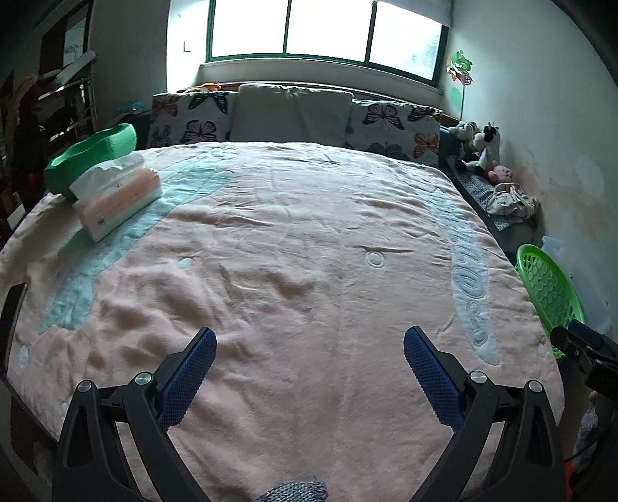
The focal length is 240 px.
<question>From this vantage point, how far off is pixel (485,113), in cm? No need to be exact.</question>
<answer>I'd say 98 centimetres.</answer>
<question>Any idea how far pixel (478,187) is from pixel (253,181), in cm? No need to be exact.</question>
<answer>They're about 122 centimetres apart.</answer>
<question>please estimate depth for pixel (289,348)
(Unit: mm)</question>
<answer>196 millimetres, roughly.</answer>
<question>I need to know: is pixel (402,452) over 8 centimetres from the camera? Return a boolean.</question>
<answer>True</answer>
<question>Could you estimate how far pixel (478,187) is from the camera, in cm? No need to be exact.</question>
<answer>Somewhere near 100 centimetres.</answer>
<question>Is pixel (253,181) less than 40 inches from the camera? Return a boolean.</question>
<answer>True</answer>
